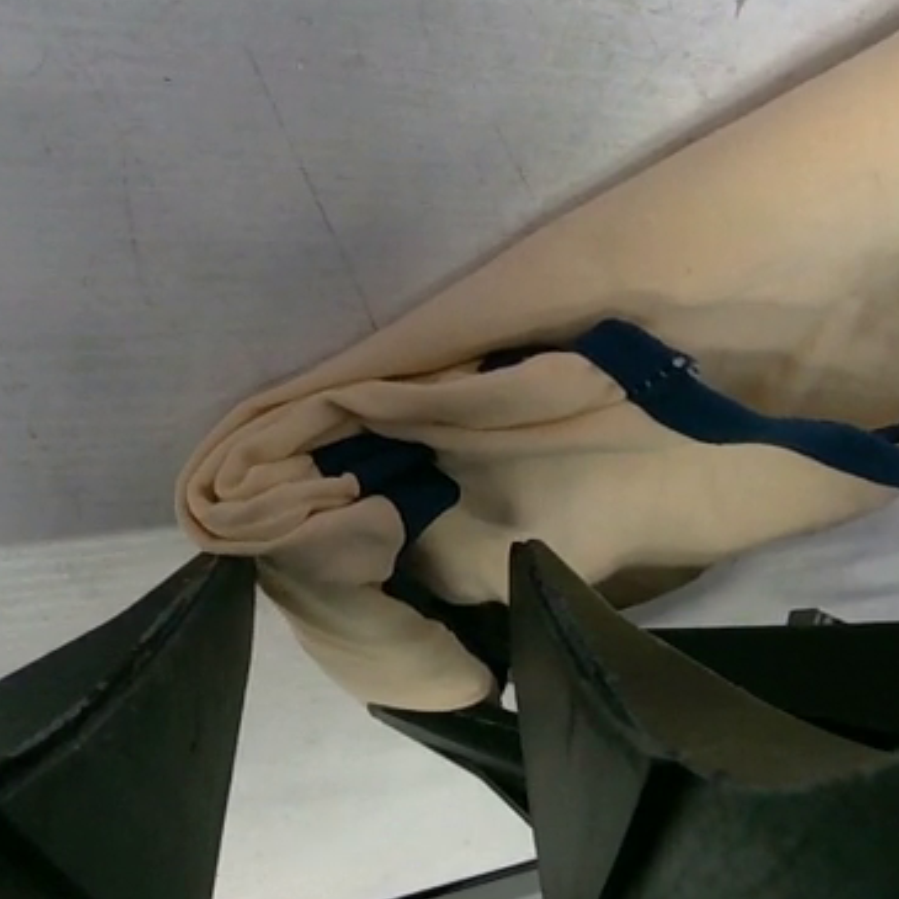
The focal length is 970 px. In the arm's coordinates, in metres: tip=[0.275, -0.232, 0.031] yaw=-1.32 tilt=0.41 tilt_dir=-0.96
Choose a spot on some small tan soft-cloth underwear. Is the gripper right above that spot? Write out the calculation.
Small tan soft-cloth underwear: at (868, 247)
Spot straight below the gripper: (383, 556)
Offset right in the image ≈ 0.080 m
Offset up in the image ≈ 0.036 m
Image right, in the arm's axes = (cos(yaw), sin(yaw)) = (cos(-1.32), sin(-1.32)) = (0.248, -0.969)
Image up, in the arm's axes = (-sin(yaw), cos(yaw)) = (0.969, 0.248)
Move = offset right × image right + offset up × image up = 0.080 × (0.248, -0.969) + 0.036 × (0.969, 0.248) = (0.055, -0.069) m
Target = tip + move = (0.275, -0.232) + (0.055, -0.069) = (0.330, -0.301) m
Distance to move = √(0.055² + (-0.069)²) = 0.088 m
Lined up (within 0.02 m)? 0.088 ≥ 0.02, so no
